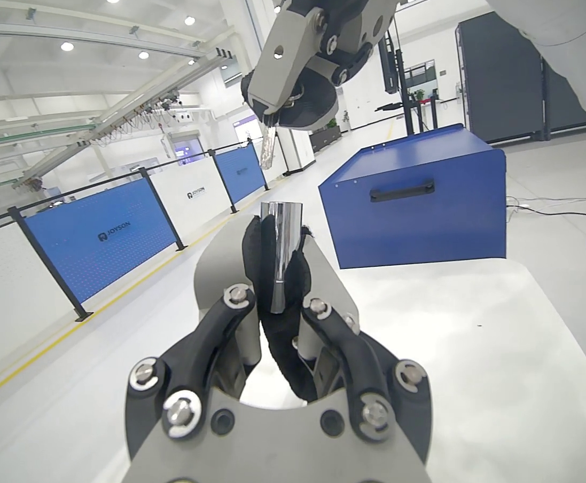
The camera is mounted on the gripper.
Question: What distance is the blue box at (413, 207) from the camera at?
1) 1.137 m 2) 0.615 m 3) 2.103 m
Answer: 2) 0.615 m

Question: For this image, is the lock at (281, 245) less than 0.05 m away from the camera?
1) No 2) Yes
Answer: 1) No

